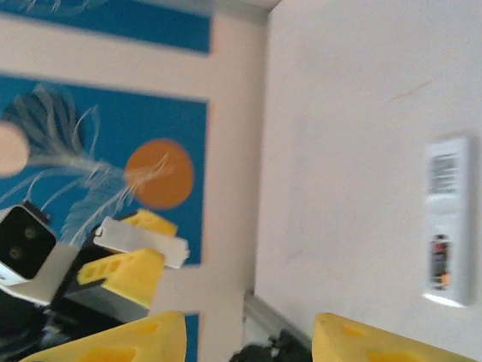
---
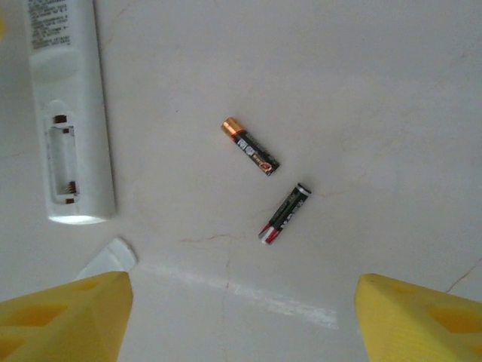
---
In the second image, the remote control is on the left.
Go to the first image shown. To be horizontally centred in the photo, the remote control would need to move left.
